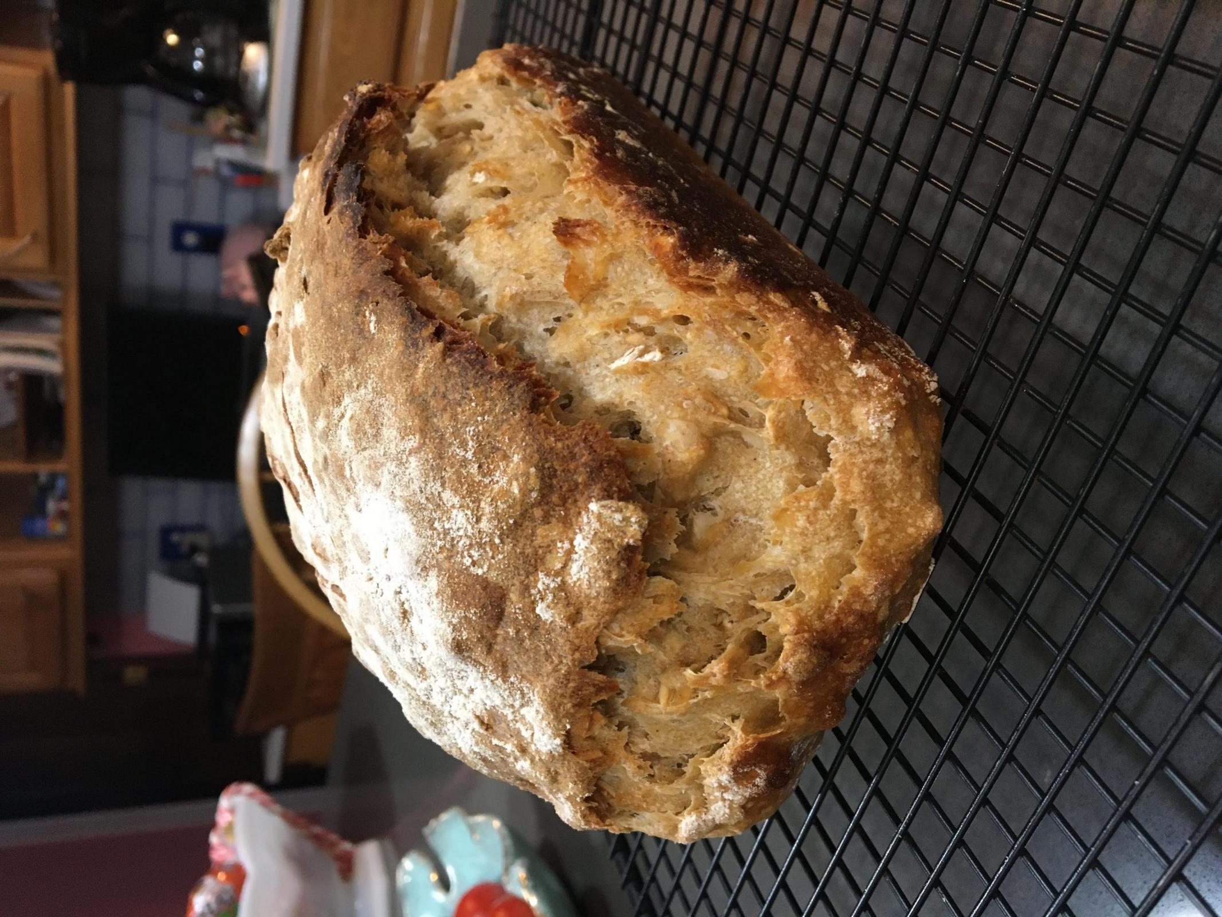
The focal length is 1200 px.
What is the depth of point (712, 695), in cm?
30.4
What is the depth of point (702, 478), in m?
0.304
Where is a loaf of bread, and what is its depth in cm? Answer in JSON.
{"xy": [585, 449], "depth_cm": 30.0}
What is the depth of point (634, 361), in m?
0.308
